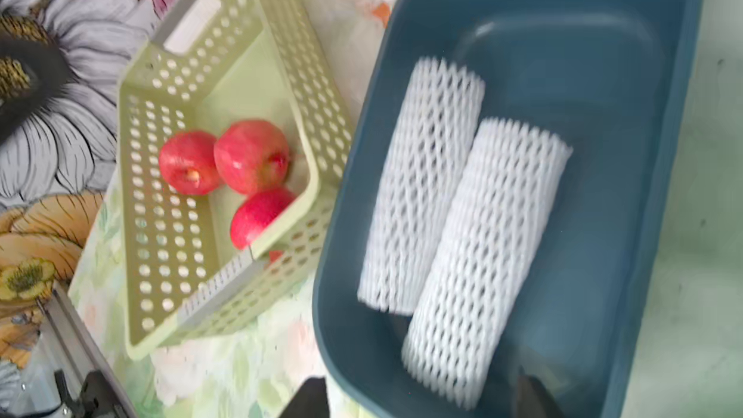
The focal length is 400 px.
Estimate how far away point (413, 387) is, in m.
0.215
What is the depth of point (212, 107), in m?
0.467
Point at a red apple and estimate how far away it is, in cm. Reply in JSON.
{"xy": [250, 151], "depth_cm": 33.3}
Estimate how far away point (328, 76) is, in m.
0.351
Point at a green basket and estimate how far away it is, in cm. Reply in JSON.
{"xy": [254, 66], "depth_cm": 44.4}
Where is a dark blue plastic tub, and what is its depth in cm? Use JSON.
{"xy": [564, 11], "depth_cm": 25.5}
